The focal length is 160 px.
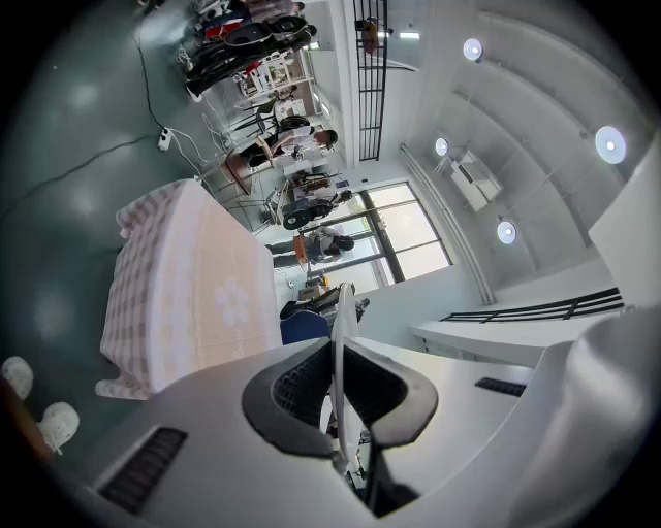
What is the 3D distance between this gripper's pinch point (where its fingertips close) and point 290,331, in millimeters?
1211

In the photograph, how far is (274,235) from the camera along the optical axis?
8.883ft

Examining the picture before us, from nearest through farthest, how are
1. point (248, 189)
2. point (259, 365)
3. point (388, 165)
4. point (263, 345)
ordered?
point (259, 365), point (263, 345), point (248, 189), point (388, 165)

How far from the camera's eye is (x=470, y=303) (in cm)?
314.1

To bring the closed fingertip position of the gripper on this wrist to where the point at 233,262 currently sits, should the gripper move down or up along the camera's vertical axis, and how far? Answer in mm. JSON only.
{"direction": "up", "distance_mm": 51}

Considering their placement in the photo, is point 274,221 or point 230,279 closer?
point 230,279

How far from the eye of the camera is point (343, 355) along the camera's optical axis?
9.2 cm

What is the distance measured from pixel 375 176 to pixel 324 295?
4.432 m

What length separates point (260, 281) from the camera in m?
0.685

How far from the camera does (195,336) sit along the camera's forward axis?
0.281 metres

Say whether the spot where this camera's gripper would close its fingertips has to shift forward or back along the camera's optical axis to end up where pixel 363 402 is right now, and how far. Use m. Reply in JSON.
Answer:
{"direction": "back", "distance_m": 0.035}

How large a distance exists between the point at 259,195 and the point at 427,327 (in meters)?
3.991

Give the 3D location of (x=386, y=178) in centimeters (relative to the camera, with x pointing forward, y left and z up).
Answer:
(446.4, -172.2, 264.2)

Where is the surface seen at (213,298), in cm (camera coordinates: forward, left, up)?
(38.2, 34.6, -10.7)

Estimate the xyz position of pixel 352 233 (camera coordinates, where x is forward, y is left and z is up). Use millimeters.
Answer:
(4432, -583, 819)

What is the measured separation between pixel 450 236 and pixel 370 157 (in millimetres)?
3567

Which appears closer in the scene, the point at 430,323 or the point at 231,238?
the point at 231,238

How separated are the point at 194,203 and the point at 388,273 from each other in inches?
162.92

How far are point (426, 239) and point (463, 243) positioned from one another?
1029mm

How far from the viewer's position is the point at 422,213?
428.7 centimetres

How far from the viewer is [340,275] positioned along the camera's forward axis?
4126 millimetres

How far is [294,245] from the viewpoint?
1478 millimetres

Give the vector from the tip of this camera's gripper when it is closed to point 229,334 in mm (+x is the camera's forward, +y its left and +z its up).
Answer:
(292, 323, -171)

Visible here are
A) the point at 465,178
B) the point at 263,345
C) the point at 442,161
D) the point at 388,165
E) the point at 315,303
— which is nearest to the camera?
the point at 263,345

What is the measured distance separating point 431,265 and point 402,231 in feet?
4.131

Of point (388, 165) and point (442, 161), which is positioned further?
point (388, 165)

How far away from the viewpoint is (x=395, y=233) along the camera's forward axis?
4.247m
